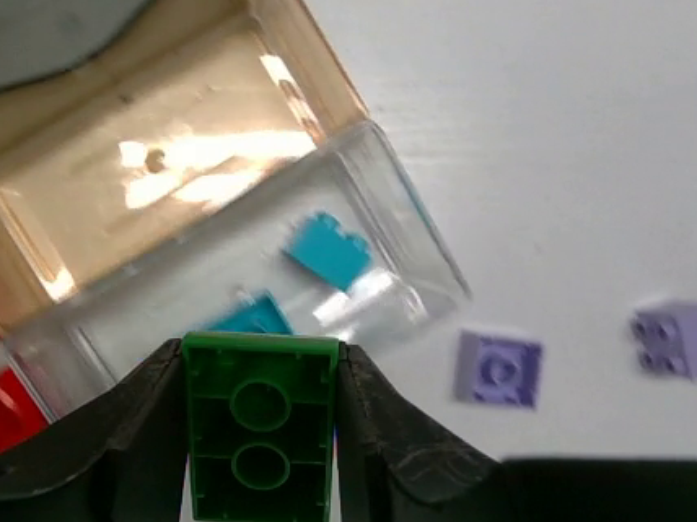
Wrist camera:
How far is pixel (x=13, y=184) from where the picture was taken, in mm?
283
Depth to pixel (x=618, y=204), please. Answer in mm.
330
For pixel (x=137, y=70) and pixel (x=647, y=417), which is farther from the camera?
pixel (x=647, y=417)
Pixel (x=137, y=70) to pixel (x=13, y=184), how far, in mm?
78
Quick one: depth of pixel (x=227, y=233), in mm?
298
